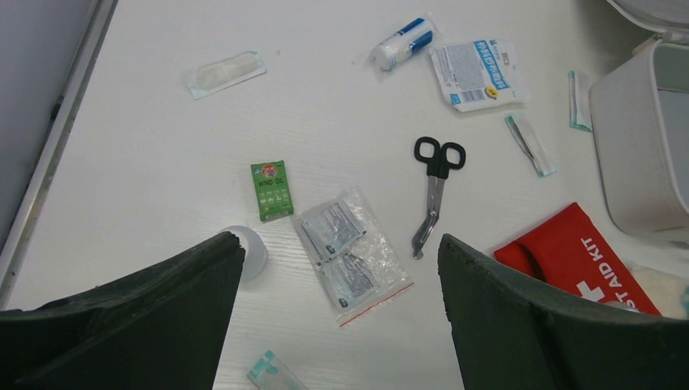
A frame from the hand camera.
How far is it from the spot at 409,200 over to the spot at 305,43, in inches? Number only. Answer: 9
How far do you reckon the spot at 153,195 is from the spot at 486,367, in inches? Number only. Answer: 14
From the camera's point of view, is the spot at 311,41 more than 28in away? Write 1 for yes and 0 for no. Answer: 0
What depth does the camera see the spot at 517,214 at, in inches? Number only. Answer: 16
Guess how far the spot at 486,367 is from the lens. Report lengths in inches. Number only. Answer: 4
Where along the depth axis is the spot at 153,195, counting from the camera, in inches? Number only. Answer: 14
